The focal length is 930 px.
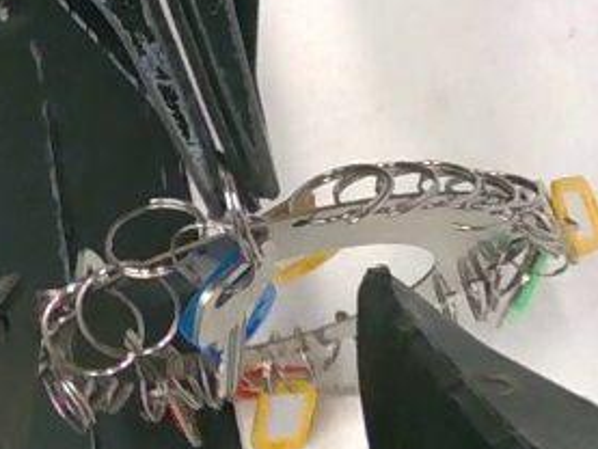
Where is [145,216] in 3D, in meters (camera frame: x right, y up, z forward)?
(-0.071, 0.004, 0.423)

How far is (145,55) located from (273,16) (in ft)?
0.957

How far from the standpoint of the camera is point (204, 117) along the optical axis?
0.565 ft

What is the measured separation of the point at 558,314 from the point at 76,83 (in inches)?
9.66

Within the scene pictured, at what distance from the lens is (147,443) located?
38.8 cm

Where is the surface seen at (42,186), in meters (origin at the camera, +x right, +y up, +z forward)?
(-0.123, 0.018, 0.433)

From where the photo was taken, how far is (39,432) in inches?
15.53

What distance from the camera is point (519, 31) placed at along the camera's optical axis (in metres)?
0.431

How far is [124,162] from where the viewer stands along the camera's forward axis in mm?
433

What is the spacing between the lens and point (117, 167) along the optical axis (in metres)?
0.433

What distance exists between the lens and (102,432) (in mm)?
392

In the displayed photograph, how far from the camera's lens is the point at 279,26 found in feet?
1.462

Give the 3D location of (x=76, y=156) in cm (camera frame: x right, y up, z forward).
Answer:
(-10.7, 3.3, 43.7)

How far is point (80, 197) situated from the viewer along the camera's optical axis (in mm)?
429

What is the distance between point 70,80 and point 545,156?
22.5 centimetres

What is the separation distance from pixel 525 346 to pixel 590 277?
3.9cm
